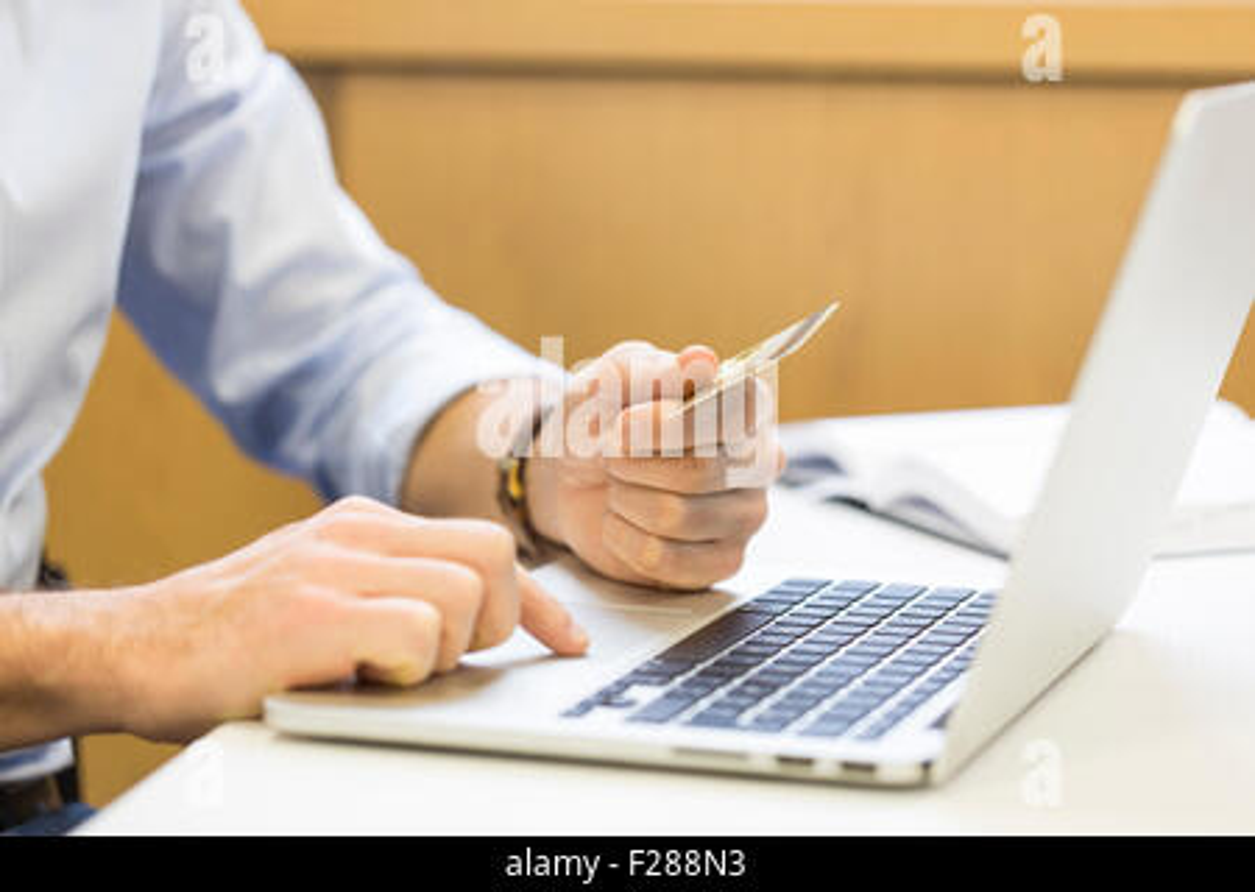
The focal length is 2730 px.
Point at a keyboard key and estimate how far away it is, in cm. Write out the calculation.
Position in the image: (718, 636)
Opposite edges: (662, 656), (768, 614)
Size in the image = sqrt((768 - 662)^2 + (656 - 614)^2) = 114 px
Actual size: about 4.1 cm
Depth = focal length * actual size / size in the image = 2730 * 4.1 / 114 = 98.2 cm
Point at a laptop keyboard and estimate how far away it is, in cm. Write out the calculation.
Position in the image: (810, 659)
Opposite edges: (564, 714), (983, 625)
Size in the image = sqrt((983 - 564)^2 + (714 - 625)^2) = 428 px
Actual size: about 14.7 cm
Depth = focal length * actual size / size in the image = 2730 * 14.7 / 428 = 93.8 cm
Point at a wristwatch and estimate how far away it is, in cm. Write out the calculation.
Position in the image: (520, 489)
Opposite edges: (520, 553), (536, 411)
Size in the image = sqrt((536 - 520)^2 + (553 - 411)^2) = 143 px
Actual size: about 6.5 cm
Depth = focal length * actual size / size in the image = 2730 * 6.5 / 143 = 124.1 cm
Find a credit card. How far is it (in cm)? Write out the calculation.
Position in the image: (762, 355)
Opposite edges: (681, 408), (838, 305)
Size in the image = sqrt((838 - 681)^2 + (408 - 305)^2) = 188 px
Actual size: about 6.5 cm
Depth = focal length * actual size / size in the image = 2730 * 6.5 / 188 = 94.4 cm
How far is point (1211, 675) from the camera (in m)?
0.985
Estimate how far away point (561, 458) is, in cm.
117.2
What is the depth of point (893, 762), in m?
0.834
